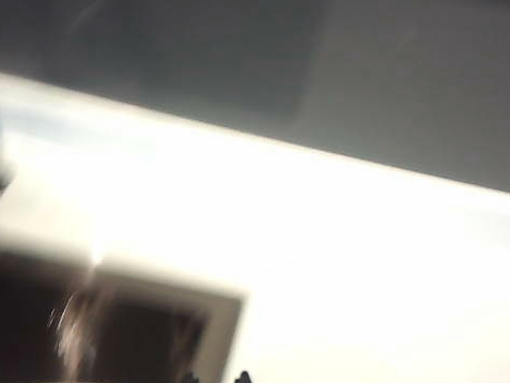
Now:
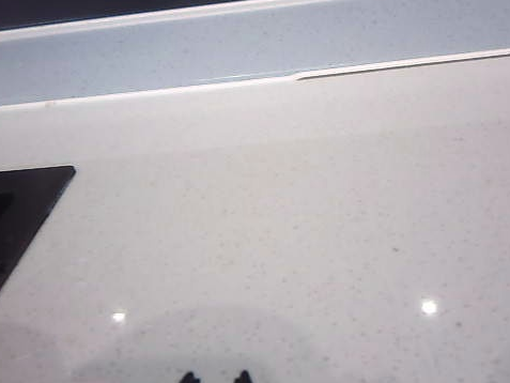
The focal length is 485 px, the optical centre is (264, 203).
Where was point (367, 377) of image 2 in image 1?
out of view
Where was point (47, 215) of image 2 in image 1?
[236, 347]
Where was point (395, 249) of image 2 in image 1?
out of view
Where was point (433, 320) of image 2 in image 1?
out of view
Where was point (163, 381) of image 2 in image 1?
out of view
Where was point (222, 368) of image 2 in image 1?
out of view
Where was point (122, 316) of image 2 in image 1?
out of view
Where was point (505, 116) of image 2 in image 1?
out of view
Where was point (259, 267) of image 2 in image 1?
out of view
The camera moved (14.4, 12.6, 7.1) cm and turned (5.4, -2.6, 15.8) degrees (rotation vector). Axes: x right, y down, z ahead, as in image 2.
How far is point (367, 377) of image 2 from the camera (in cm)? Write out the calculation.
Same point in image 1: out of view, so can't triangulate
Depth by eye ~ 15.7 cm
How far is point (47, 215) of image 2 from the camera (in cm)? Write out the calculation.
Same point in image 1: (236, 347)
Lens distortion: small
Corrected for the turn = (236, 347) rotated by (-5.4, 2.6, -15.8) degrees = (305, 397)
Parallax in x = 305 - 47 = 258 px
Pixels from centre = 305 - 264 = 41 px
Depth = (focal length * move right - pixels from centre * move ahead) / parallax = (485 * 14.4 - 41 * 7.1) / 258 = (6984 - 291.1) / 258 = 6692.9 / 258 = 25.9 cm
